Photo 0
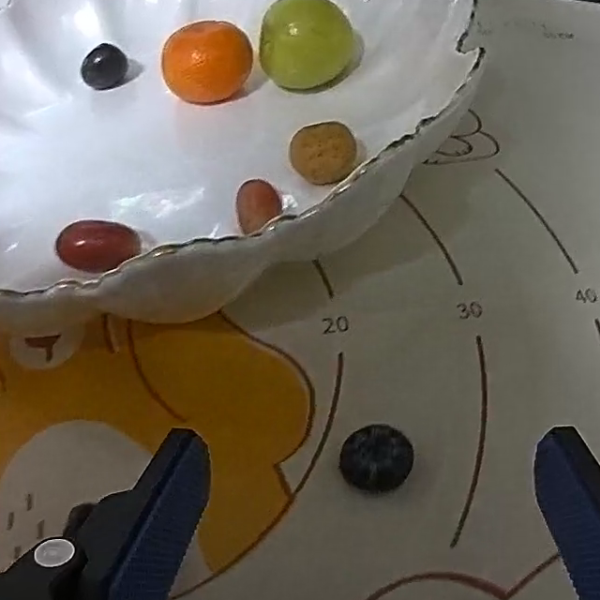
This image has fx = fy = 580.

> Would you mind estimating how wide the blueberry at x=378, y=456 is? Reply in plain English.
The width across the blueberry at x=378, y=456 works out to 0.9 inches.
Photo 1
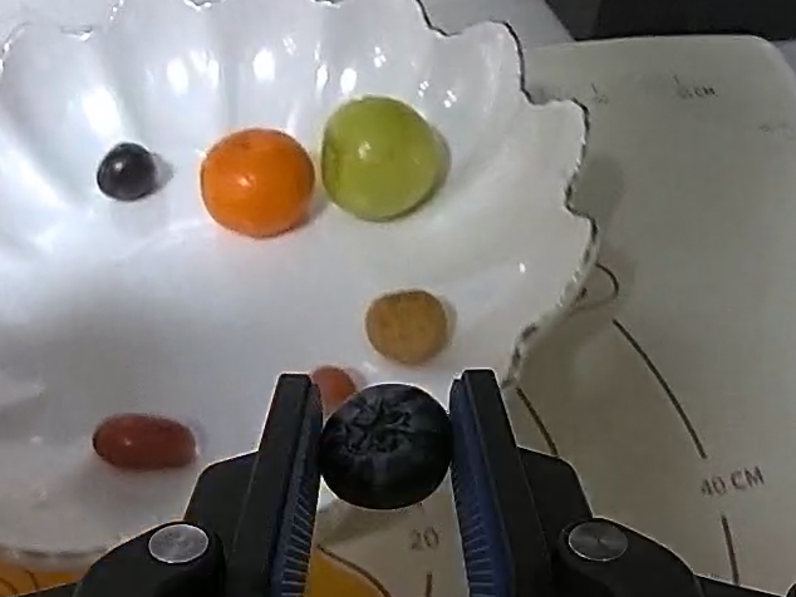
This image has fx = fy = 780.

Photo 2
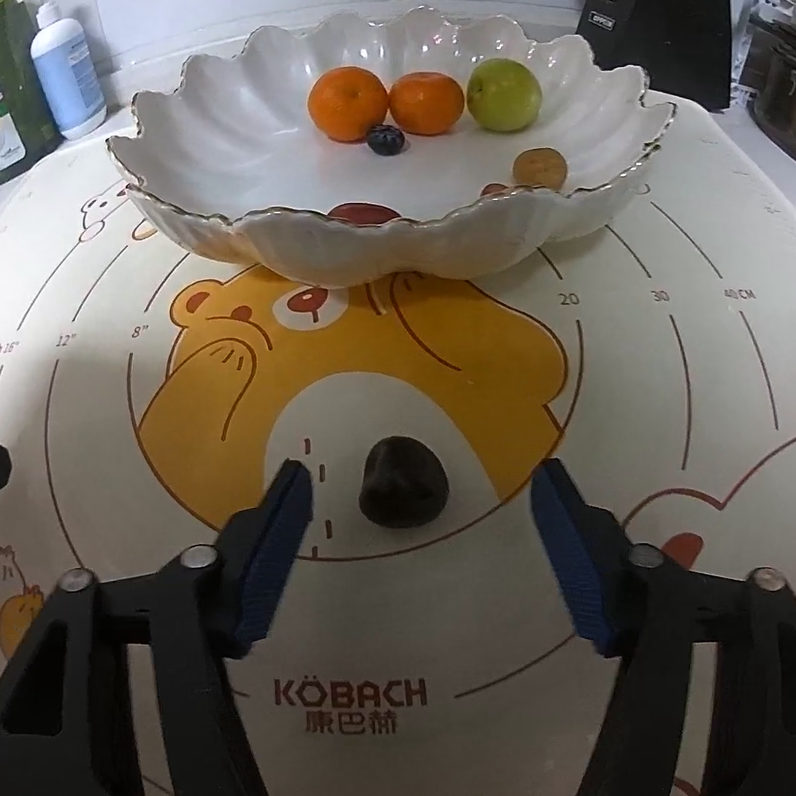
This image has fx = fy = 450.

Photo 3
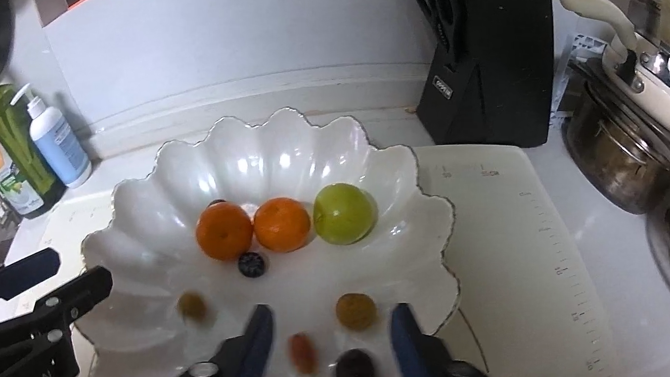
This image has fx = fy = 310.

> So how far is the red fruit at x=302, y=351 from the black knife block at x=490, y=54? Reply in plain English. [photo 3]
The straight-line distance between the red fruit at x=302, y=351 and the black knife block at x=490, y=54 is 12.0 inches.
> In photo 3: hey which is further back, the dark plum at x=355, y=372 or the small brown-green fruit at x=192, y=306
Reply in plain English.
Of the dark plum at x=355, y=372 and the small brown-green fruit at x=192, y=306, the camera is farther from the small brown-green fruit.
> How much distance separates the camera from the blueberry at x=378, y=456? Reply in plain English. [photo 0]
The blueberry at x=378, y=456 appears at a camera distance of 6.3 inches.
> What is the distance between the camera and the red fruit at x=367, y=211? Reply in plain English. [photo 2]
The red fruit at x=367, y=211 is at a depth of 7.2 inches.
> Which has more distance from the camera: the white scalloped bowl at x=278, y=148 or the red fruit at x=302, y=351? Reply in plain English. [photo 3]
Comparing how far the red fruit at x=302, y=351 and the white scalloped bowl at x=278, y=148 are from the camera, the farther is the white scalloped bowl.
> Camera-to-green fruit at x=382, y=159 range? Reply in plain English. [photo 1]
From where the picture was taken, the green fruit at x=382, y=159 is about 11.6 inches away.
